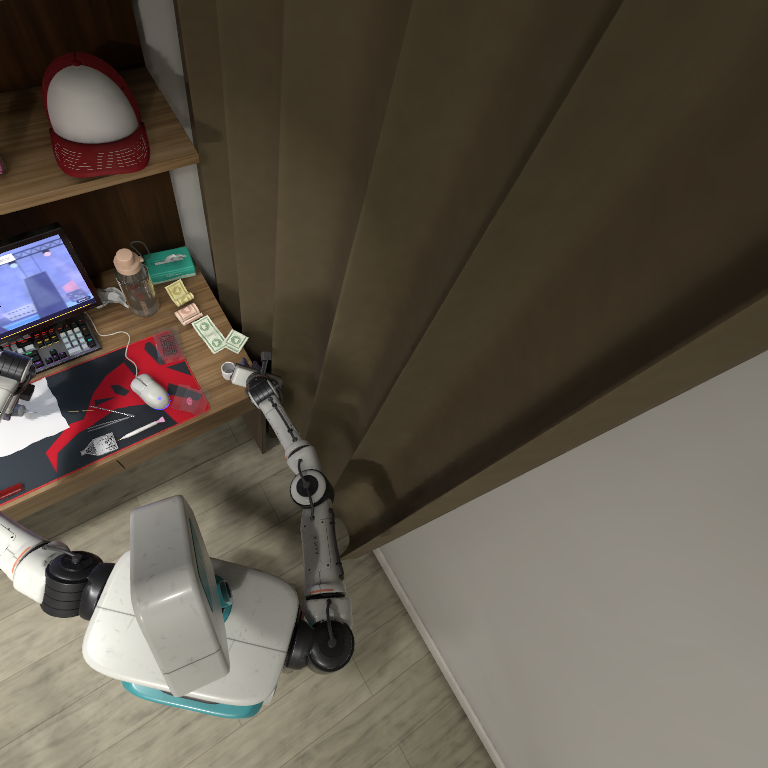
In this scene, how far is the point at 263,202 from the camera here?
47.51 inches

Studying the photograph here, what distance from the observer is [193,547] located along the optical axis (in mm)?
654

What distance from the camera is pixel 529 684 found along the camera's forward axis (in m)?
1.35

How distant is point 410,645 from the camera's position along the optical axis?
2.07 m

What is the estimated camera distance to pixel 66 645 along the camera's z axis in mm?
1832

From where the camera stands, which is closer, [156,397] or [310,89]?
[310,89]

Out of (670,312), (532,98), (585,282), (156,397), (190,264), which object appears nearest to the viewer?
(670,312)

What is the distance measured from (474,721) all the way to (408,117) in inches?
83.92

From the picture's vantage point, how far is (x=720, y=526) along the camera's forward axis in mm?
609

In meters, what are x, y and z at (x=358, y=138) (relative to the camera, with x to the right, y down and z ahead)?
(-0.039, -0.377, 0.784)

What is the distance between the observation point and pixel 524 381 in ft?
2.17

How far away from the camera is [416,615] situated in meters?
2.03

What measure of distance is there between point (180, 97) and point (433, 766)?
2361 millimetres

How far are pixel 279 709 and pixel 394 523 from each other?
1194 mm

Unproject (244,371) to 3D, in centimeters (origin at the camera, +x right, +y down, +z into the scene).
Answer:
(-36.9, -3.3, 134.7)

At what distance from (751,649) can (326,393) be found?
951mm

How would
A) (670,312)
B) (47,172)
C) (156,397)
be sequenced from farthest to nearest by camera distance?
(156,397)
(47,172)
(670,312)

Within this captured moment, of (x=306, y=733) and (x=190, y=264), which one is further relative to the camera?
(x=306, y=733)

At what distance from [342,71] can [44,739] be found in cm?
220.7

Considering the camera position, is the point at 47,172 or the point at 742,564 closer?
the point at 742,564

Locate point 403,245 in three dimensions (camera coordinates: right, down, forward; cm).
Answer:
(3.0, -21.2, 78.1)

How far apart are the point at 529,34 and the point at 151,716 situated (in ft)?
7.29

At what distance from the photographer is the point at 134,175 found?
3.414ft
